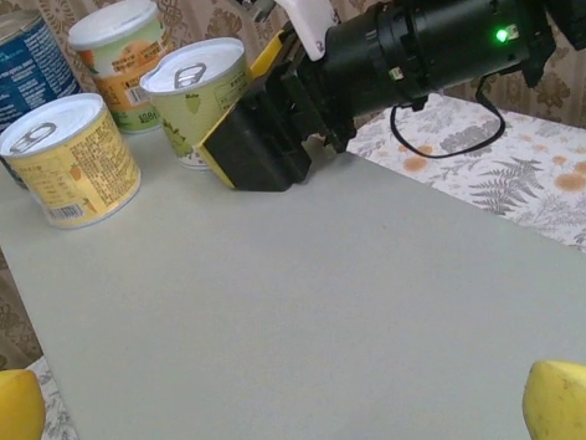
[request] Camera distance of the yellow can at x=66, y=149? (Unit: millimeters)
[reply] 295
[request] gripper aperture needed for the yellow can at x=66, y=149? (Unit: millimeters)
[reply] 68
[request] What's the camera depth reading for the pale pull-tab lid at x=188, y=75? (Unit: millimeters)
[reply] 314
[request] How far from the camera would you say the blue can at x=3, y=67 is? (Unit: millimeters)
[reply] 325
